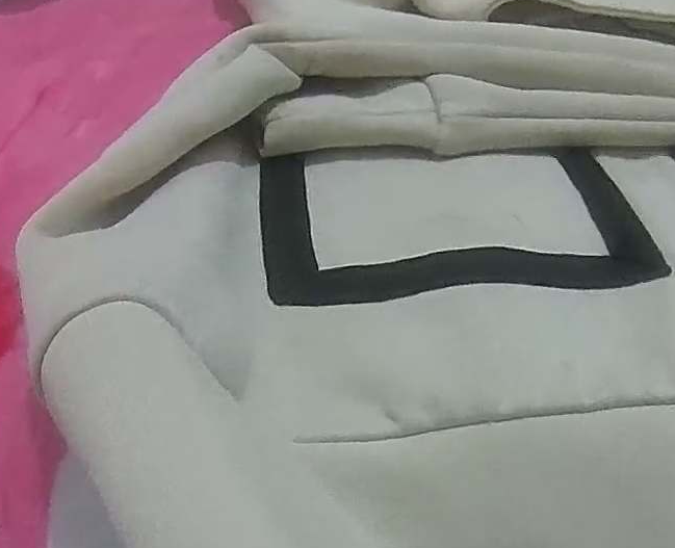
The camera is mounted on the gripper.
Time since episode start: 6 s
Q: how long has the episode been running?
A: It has been running for 6 seconds.
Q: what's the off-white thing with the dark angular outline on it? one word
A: Garment
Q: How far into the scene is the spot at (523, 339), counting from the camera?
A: 18.4 cm
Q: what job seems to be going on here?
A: Possibly folding or handling clothes
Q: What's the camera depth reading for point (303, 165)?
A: 25.5 cm
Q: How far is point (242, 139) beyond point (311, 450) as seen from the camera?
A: 9.4 cm
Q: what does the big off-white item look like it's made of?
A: It looks like a smooth, fairly thick fabric.
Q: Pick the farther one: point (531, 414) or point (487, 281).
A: Point (487, 281)
